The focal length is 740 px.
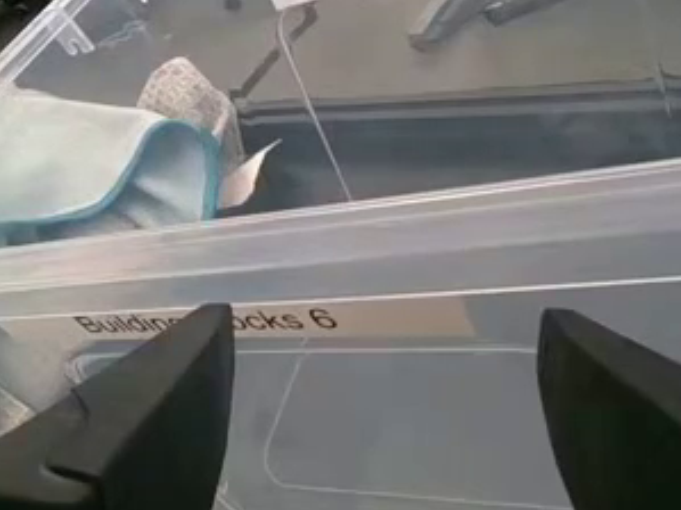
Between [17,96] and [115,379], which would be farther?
[17,96]

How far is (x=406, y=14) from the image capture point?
26.4cm

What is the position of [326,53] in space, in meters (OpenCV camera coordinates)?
(-0.006, -0.081, 0.289)

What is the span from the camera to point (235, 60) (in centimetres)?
30.6

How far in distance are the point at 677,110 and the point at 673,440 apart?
23.4cm

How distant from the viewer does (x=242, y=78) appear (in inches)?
12.21

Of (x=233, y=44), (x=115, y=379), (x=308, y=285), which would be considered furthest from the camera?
(x=233, y=44)

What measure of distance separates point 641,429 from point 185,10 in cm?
26.7

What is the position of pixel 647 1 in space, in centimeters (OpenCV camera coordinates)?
(10.4, -8.6, 24.5)

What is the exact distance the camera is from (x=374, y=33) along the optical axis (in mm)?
275

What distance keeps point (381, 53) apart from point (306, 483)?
0.520 feet

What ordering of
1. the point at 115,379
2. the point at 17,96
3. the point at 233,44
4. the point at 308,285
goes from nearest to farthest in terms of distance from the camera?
the point at 115,379, the point at 308,285, the point at 17,96, the point at 233,44

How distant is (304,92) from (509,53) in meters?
0.086

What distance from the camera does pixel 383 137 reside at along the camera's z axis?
31.3 centimetres

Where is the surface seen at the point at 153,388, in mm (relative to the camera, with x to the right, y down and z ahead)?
(-19, 13, 75)

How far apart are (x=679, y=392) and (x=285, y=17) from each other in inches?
9.43

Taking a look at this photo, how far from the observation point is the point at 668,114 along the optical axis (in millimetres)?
279

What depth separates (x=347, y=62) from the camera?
28.8 cm

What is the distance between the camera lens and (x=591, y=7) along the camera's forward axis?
0.815ft

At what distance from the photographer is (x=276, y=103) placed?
1.031 feet

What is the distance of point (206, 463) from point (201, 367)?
1.2cm

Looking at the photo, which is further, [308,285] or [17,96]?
[17,96]
